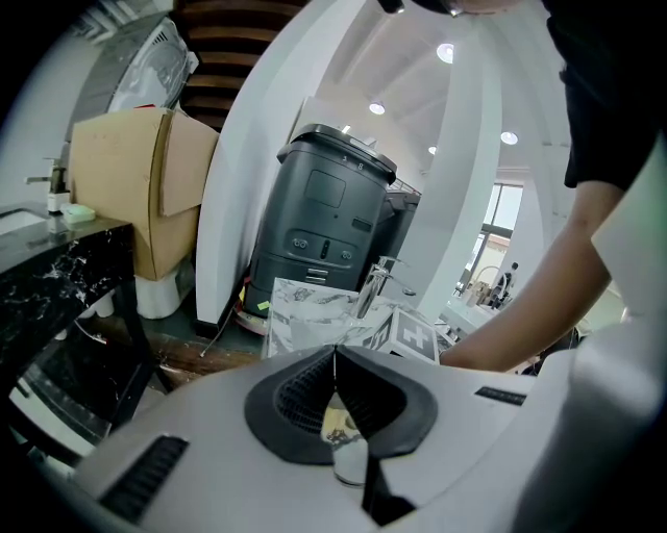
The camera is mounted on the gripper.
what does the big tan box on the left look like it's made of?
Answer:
Cardboard
From where the camera sits, does the point at (x=437, y=201) lie nearer than the point at (x=479, y=248)? Return a boolean.
Answer:
True
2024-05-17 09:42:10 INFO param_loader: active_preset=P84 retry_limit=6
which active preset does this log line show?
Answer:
The active preset is P84.
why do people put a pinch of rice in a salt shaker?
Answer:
The rice absorbs moisture, so the salt doesn't clump.
From the camera's point of view, how much farther is the point at (x=390, y=127) than the point at (x=200, y=338) in inches?
Answer:
129.9
Which has more distance from the camera: the point at (x=251, y=225) or the point at (x=258, y=270)?
Answer:
point at (x=251, y=225)
Quick one: depth of the dark machine at (x=328, y=223) in inches?
Answer:
26.1
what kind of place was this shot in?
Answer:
It's an indoor space with white walls, arched white columns and ceiling lights.
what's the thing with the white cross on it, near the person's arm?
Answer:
Looks like a first aid box
